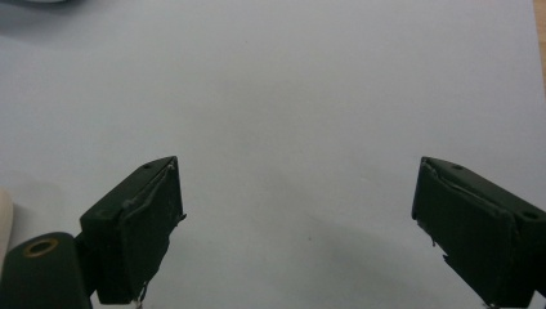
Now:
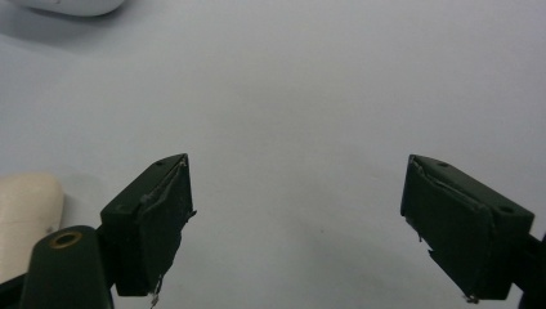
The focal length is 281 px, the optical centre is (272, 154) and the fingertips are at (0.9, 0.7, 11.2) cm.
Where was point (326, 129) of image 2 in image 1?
[315, 129]
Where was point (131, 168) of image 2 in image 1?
[97, 173]
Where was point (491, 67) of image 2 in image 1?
[482, 65]
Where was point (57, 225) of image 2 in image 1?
[7, 239]
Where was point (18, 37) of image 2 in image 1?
out of view
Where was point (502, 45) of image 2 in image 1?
[492, 43]
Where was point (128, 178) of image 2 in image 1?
[93, 185]
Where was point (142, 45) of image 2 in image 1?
[109, 36]
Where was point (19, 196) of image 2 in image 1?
out of view
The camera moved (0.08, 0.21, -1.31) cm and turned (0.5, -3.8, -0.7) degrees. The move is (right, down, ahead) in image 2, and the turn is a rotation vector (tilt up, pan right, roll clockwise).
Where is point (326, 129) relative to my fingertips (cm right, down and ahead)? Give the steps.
Match in image 1: (315, 129)
Lens distortion: small
With the camera's turn undone = (315, 129) rotated by (-0.5, 3.8, 0.7) degrees = (335, 132)
Disparity in x = 335 − 326 = 9 px, too small to triangulate
Depth by eye ≈ 18.3 cm
Right of the camera = (x − centre x) × depth ÷ focal length = (326 − 272) × 18.3 ÷ 281 = 3.5 cm
Down from the camera = (y − centre y) × depth ÷ focal length = (129 − 154) × 18.3 ÷ 281 = -1.6 cm
Offset = (right, down, depth) − fingertips = (3.5, -1.6, 18.3) − (0.9, 0.7, 11.2) = (2.6, -2.3, 7.1) cm
Would closing now pinch that exact spot? no
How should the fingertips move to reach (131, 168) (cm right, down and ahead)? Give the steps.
Match in image 1: (97, 173)
Lens distortion: small
With the camera's turn undone = (97, 173) rotated by (-0.5, 3.8, 0.7) degrees = (122, 173)
Disparity in x = 122 − 131 = -9 px, too small to triangulate
Depth by eye ≈ 16.9 cm
Right of the camera = (x − centre x) × depth ÷ focal length = (131 − 272) × 16.9 ÷ 281 = -8.5 cm
Down from the camera = (y − centre y) × depth ÷ focal length = (168 − 154) × 16.9 ÷ 281 = 0.8 cm
Offset = (right, down, depth) − fingertips = (-8.5, 0.8, 16.9) − (0.9, 0.7, 11.2) = (-9.4, 0.1, 5.7) cm
Would closing now pinch that exact spot? no
